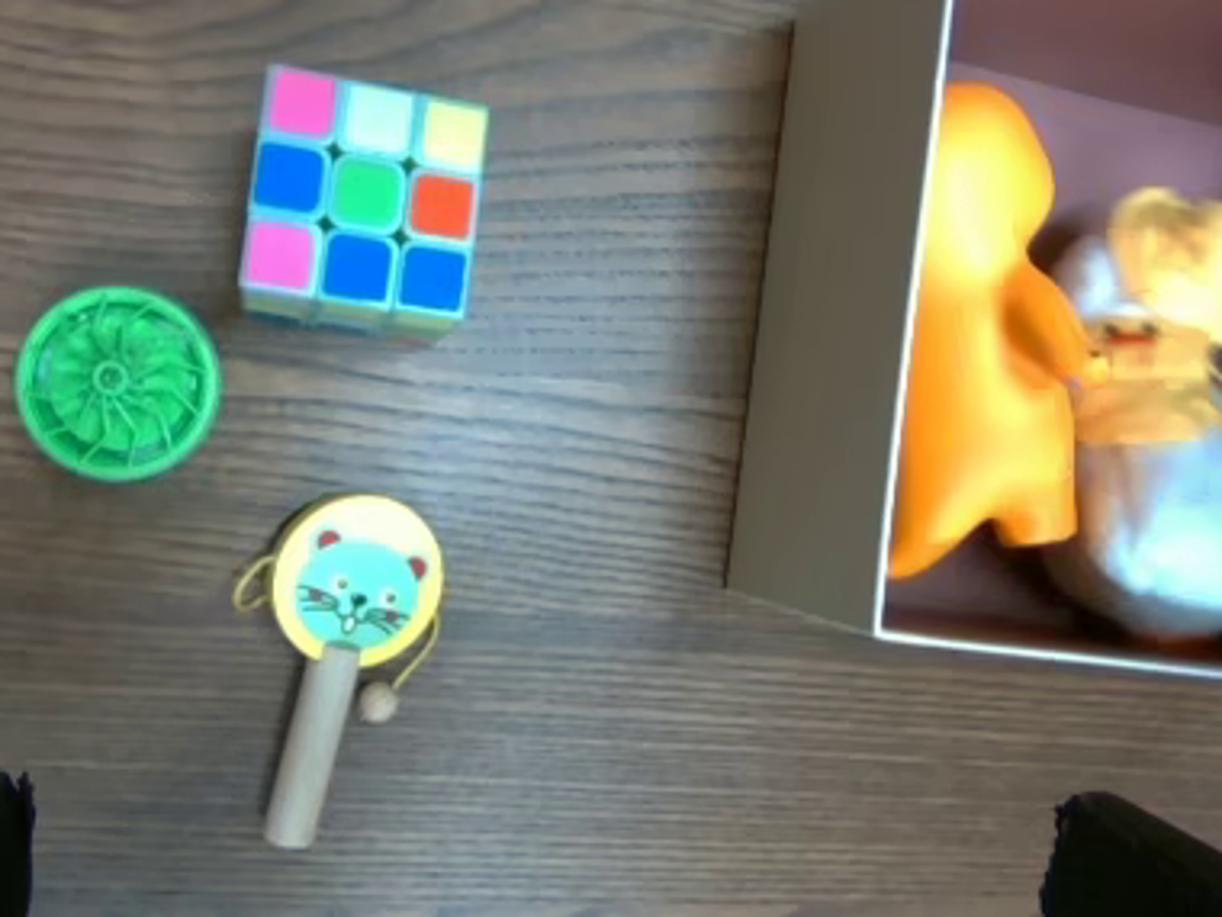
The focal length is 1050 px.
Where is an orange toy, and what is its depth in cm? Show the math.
Pixel: (1001, 345)
Opposite edges: (984, 518), (1021, 111)
Size in the image = sqrt((1021 - 984)^2 + (518 - 111)^2) = 409 px
Actual size: about 11.8 cm
Depth = focal length * actual size / size in the image = 1050 * 11.8 / 409 = 30.3 cm
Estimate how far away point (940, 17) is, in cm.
25.4
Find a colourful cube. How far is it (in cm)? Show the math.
Pixel: (364, 194)
Opposite edges: (253, 188), (476, 220)
Size in the image = sqrt((476 - 253)^2 + (220 - 188)^2) = 225 px
Actual size: about 5.4 cm
Depth = focal length * actual size / size in the image = 1050 * 5.4 / 225 = 25.2 cm
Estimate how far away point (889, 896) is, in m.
0.352
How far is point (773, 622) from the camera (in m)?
0.343
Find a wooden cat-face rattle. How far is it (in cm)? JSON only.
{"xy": [358, 577], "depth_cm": 29.6}
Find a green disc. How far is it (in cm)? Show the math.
Pixel: (114, 355)
Opposite edges: (17, 384), (217, 384)
Size in the image = 217 - 17 = 200 px
Actual size: about 5.0 cm
Depth = focal length * actual size / size in the image = 1050 * 5.0 / 200 = 26.2 cm
